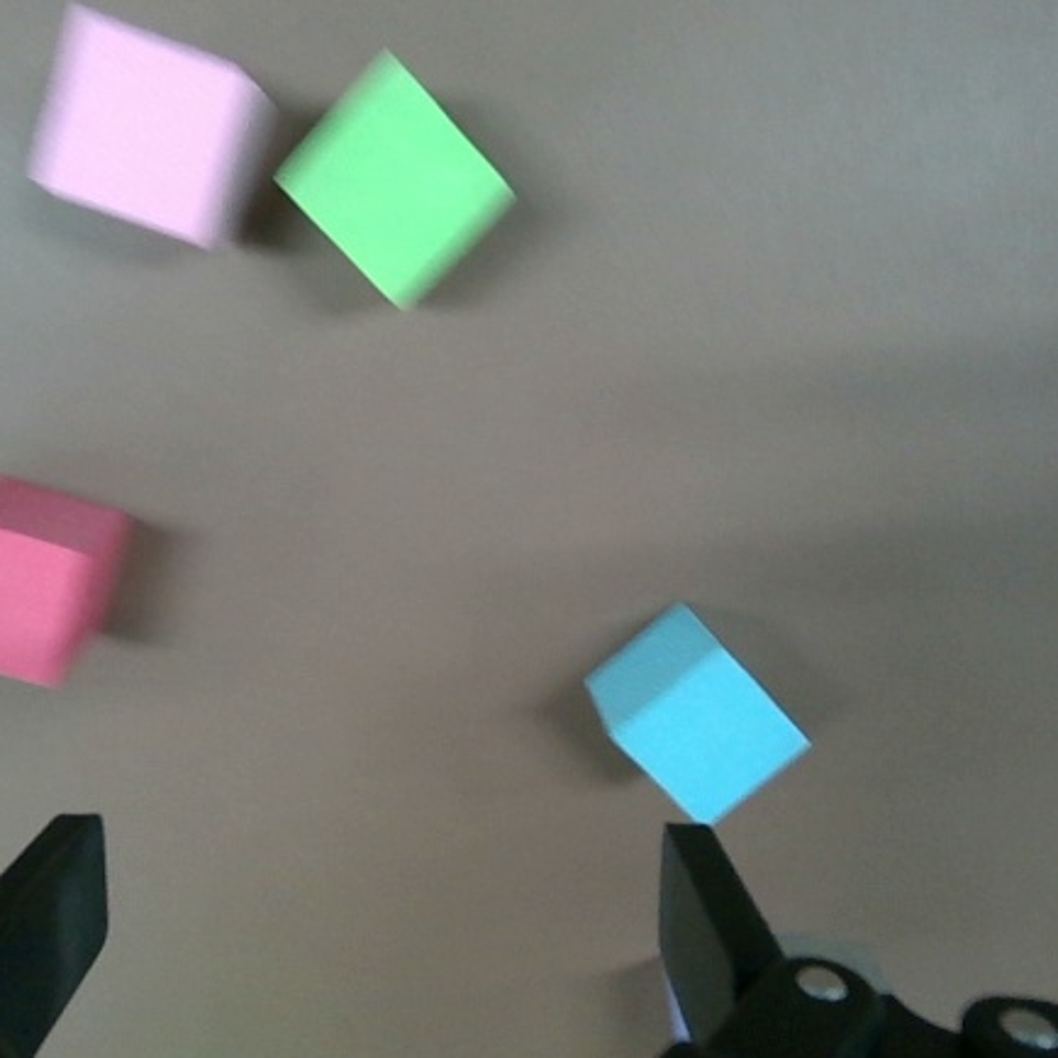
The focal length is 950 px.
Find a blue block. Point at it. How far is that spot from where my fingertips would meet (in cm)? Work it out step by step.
Where the fingertips would meet: pixel (384, 869), depth ≈ 16.4 cm
Blue block: pixel (688, 715), depth ≈ 39.2 cm
Forward = object depth − fingertip depth = 39.2 − 16.4 = 22.8 cm
Right of the fingertips ≈ 11.2 cm
Down from the fingertips ≈ 2.2 cm
Total distance = √(forward² + right² + down²) = √(22.8² + 11.2² + 2.2²) = 25.5 cm
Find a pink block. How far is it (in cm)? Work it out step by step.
Position in the image: (152, 135)
Edge pixels: (119, 217), (179, 45)
Size in pixels = √((179 − 119)² + (217 − 45)²) = 182 px
Real size ≈ 6.2 cm
Distance = focal length × real size / size in pixels = 950 × 6.2 / 182 = 32.4 cm
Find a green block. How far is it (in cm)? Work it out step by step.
Position in the image: (383, 174)
Edge pixels: (328, 114), (464, 251)
Size in pixels = √((464 − 328)² + (251 − 114)²) = 193 px
Real size ≈ 6.7 cm
Distance = focal length × real size / size in pixels = 950 × 6.7 / 193 = 33.0 cm
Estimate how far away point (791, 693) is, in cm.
45.4
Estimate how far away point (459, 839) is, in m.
0.465
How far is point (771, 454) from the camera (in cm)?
42.6
